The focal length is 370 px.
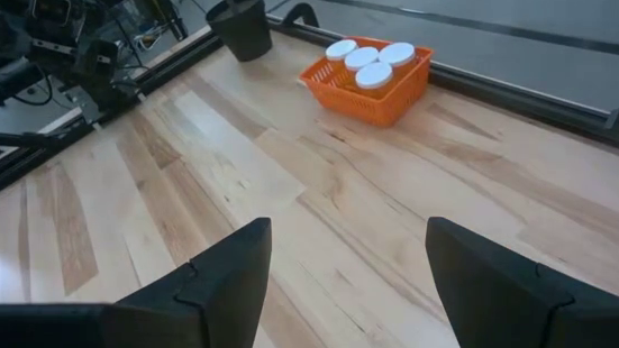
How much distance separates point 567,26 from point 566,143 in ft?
6.154

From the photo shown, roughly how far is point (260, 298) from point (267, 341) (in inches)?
10.49

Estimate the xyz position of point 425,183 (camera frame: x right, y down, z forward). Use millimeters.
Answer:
(123, 10, 388)

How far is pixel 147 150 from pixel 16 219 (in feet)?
0.823

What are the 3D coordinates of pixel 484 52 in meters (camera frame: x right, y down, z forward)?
(0.906, -0.630, 1.857)

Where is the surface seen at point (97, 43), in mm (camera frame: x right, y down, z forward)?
(-348, -214, 595)

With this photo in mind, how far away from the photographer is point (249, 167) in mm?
505

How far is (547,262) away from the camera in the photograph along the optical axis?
294 mm

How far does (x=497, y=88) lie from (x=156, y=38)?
3672mm

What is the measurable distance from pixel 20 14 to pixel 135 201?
0.354 metres

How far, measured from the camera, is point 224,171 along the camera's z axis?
519 millimetres

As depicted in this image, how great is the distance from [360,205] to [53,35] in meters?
0.542

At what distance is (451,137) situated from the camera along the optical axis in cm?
41.8

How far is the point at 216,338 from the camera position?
2.57 inches

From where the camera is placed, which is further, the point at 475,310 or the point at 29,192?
the point at 29,192

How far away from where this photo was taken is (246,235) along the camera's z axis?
91mm

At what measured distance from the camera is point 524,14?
77.30 inches

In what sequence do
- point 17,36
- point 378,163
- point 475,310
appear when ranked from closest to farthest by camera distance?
point 475,310 → point 378,163 → point 17,36

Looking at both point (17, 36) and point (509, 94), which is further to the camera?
point (17, 36)

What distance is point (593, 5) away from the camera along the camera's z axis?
1.810m

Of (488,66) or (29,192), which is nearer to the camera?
(29,192)

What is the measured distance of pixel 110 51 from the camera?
0.622 metres

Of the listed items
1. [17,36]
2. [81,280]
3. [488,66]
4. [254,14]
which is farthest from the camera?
[488,66]
